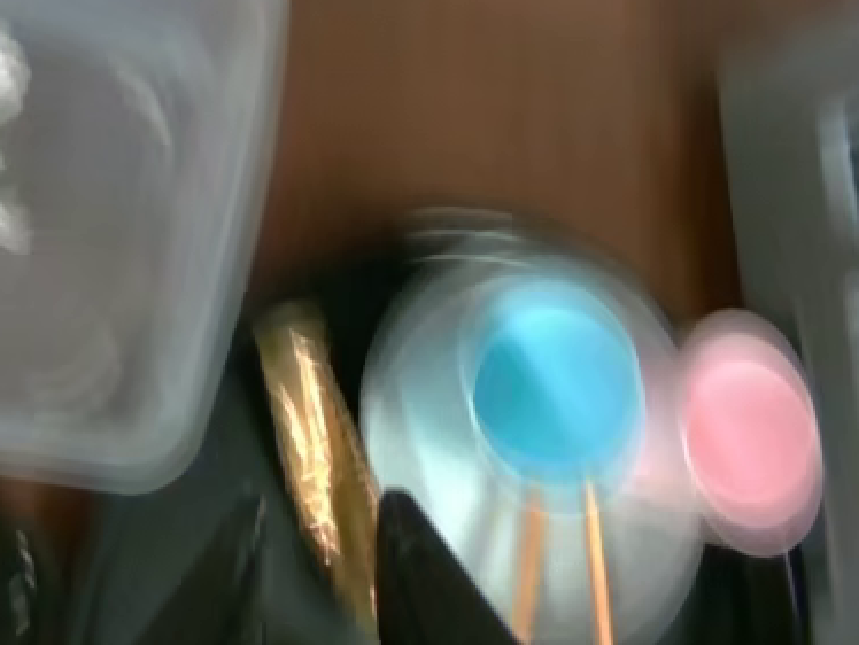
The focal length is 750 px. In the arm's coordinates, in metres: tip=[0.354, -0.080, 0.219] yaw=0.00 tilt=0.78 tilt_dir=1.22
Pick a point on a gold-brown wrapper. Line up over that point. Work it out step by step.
Gold-brown wrapper: pixel (331, 480)
Spot straight below the gripper: (143, 482)
Error right in the picture ≈ 0.080 m
Error up in the picture ≈ 0.002 m
Picture right, in the arm's axes = (cos(yaw), sin(yaw)) = (cos(0.00), sin(0.00)) = (1.000, 0.000)
Picture up, in the arm's axes = (-sin(yaw), cos(yaw)) = (0.000, 1.000)
Move = error right · picture right + error up · picture up = 0.080 · (1.000, 0.000) + 0.002 · (0.000, 1.000) = (0.080, 0.002) m
New position = tip + move = (0.354, -0.080) + (0.080, 0.002) = (0.434, -0.078) m
Distance to move = √(0.080² + 0.002²) = 0.080 m
Lined up before moving (within 0.02 m)? 0.080 ≥ 0.02, so no
